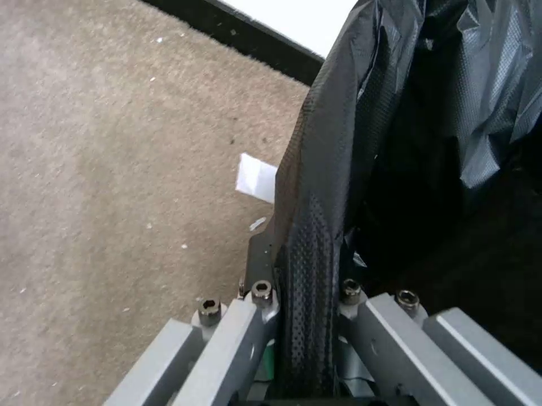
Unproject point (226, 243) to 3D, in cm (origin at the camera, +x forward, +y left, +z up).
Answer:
(38.1, 6.1, -3.8)

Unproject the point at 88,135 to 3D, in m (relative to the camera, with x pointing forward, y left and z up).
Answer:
(0.366, 0.244, 0.073)

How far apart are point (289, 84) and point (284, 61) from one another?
32mm

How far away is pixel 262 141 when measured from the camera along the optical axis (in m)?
0.455

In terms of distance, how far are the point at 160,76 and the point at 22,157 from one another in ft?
0.637

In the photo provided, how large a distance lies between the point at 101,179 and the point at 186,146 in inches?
4.53

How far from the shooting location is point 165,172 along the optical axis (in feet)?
1.264

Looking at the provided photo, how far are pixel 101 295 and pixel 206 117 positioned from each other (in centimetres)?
23.7

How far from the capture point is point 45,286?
303mm

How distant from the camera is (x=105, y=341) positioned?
30.6cm

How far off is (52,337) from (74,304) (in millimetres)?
30

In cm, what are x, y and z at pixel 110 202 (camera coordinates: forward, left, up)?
(35.0, 20.4, 0.4)

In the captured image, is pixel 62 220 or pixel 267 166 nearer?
pixel 62 220

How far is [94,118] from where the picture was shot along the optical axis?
376 millimetres

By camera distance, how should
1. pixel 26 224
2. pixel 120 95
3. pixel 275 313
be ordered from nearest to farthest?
1. pixel 275 313
2. pixel 26 224
3. pixel 120 95

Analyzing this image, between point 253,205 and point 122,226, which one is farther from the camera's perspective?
point 253,205

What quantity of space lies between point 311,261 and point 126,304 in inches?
11.72

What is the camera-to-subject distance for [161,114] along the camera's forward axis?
0.410 meters

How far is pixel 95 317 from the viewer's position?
1.017ft

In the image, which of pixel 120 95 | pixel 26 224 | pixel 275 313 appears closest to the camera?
pixel 275 313

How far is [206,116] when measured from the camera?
1.428ft

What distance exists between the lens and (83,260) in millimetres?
322

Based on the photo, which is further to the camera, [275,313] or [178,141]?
[178,141]
